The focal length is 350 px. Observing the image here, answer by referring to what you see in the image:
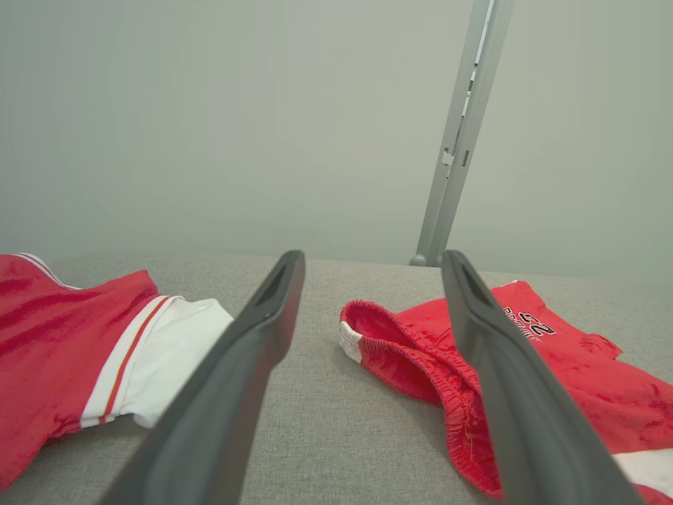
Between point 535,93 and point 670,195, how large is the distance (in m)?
0.48

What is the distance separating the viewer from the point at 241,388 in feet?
0.23

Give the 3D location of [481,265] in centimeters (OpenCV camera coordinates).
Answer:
(37.2, 3.4, 85.2)

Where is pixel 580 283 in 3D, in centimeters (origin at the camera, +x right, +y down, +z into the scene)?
(39.4, 5.1, 52.2)

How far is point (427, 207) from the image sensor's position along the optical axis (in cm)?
77.6

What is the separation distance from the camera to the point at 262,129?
2.225 feet

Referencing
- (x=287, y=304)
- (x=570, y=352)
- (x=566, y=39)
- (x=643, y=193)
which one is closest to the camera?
(x=287, y=304)

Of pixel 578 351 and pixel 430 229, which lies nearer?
pixel 578 351

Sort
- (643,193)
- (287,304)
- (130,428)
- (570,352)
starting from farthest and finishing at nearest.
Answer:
(643,193) → (570,352) → (130,428) → (287,304)

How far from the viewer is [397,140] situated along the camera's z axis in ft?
2.31

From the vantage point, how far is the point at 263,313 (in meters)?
0.08

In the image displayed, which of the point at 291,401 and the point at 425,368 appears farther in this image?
the point at 291,401

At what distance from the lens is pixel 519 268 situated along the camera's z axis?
863 mm

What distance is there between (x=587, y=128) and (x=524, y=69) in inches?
8.19

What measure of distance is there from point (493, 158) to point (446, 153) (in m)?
0.11

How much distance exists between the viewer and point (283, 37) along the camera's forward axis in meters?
0.61

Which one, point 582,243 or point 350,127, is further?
point 582,243

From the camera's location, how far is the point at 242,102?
25.70 inches

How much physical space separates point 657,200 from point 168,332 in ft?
3.58

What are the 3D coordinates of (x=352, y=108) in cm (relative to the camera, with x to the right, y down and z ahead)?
(3.2, -28.5, 66.9)

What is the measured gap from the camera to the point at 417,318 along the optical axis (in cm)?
34.8

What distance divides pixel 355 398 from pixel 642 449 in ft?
0.74

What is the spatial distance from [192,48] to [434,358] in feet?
2.14
